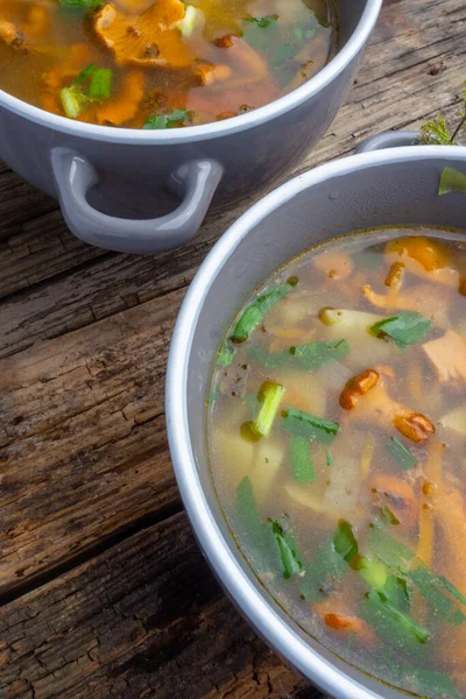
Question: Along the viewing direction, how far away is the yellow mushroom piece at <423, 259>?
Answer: 0.434m

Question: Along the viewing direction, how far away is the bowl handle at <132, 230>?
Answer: 0.392m

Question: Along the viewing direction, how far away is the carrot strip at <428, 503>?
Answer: 0.402m

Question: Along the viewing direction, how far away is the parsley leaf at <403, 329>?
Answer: 0.423m

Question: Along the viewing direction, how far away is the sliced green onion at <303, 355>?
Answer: 0.416m

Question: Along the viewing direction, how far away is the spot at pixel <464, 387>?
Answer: 0.419m

